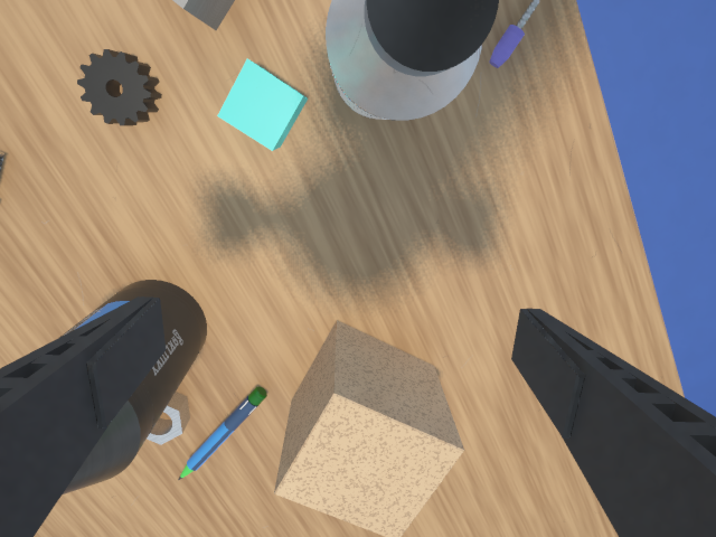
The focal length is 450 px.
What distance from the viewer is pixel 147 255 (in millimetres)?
288

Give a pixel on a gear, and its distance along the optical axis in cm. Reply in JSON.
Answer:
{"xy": [109, 87], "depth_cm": 24.5}

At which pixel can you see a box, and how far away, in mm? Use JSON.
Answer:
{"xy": [367, 434], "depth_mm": 232}

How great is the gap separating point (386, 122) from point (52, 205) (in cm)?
21.1

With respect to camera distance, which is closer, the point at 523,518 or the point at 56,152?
the point at 56,152

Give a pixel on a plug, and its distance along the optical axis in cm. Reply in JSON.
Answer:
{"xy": [511, 37], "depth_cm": 24.5}

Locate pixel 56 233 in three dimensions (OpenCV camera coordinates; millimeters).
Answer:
(-189, -22, 282)

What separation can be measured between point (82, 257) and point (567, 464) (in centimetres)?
38.2

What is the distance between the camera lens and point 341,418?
229mm

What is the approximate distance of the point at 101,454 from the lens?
0.191m

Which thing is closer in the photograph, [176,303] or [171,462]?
[176,303]

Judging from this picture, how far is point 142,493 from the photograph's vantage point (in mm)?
349

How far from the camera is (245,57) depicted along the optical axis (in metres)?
0.253

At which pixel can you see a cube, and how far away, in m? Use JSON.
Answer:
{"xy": [262, 105], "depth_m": 0.231}

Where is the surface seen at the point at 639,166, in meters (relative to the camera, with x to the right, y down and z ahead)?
(0.613, -0.223, 0.978)

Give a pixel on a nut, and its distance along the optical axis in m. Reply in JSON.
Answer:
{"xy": [178, 417], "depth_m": 0.308}

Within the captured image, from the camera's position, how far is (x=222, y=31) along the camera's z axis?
0.815 feet

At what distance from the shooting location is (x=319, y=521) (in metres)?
0.363

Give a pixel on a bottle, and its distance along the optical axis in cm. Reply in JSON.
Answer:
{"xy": [407, 49], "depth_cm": 10.4}

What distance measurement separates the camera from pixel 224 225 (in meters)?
0.283

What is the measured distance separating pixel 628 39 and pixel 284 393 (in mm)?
990

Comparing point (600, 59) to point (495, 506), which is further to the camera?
point (600, 59)

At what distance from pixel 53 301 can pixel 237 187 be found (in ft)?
0.483
